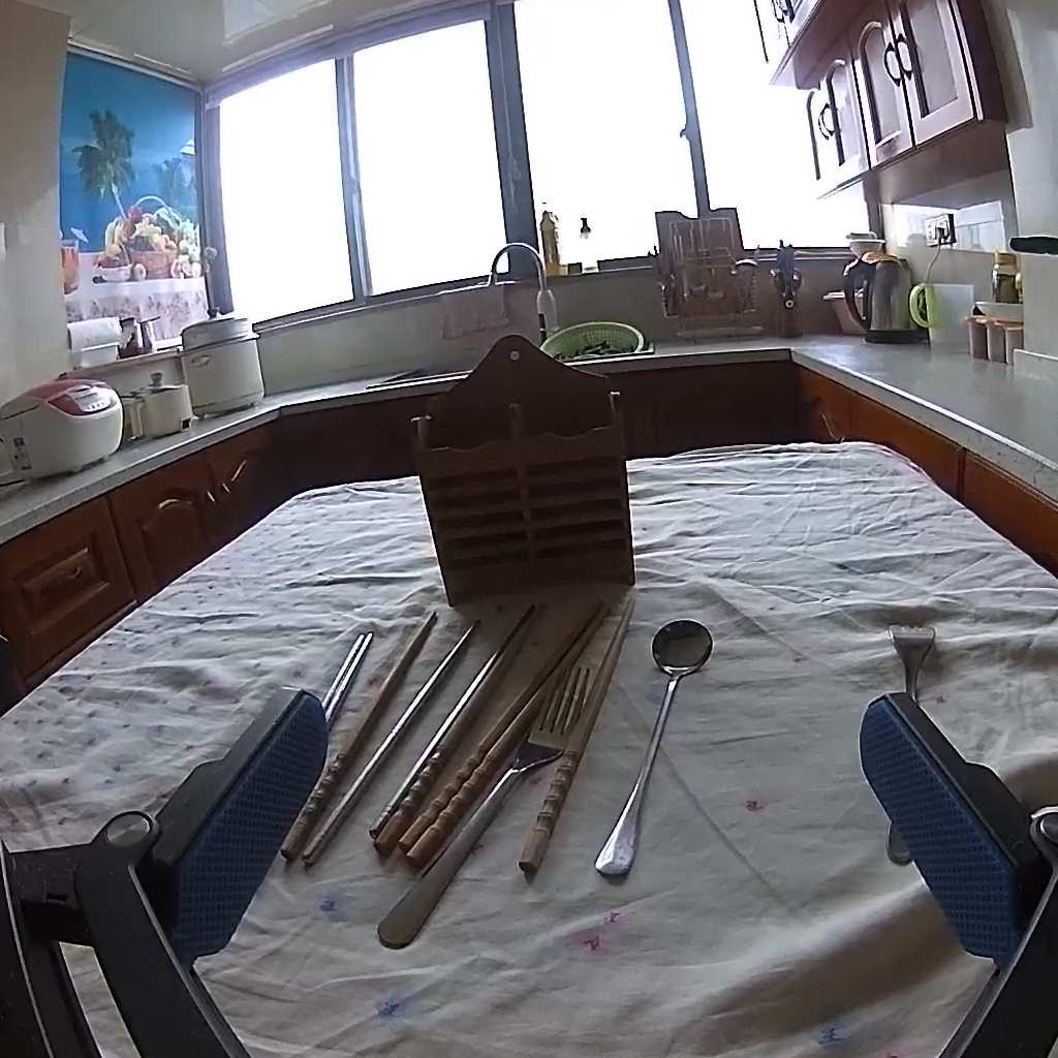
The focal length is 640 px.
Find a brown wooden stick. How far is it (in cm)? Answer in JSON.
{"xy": [346, 757], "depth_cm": 29.0}
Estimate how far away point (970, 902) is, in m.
0.061
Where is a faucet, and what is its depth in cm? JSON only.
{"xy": [547, 301], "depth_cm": 193.2}
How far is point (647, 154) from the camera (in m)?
2.060
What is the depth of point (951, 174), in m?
1.307
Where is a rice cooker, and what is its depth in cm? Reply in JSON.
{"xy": [219, 351], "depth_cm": 167.2}
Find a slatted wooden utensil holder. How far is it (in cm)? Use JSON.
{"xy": [524, 445], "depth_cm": 43.3}
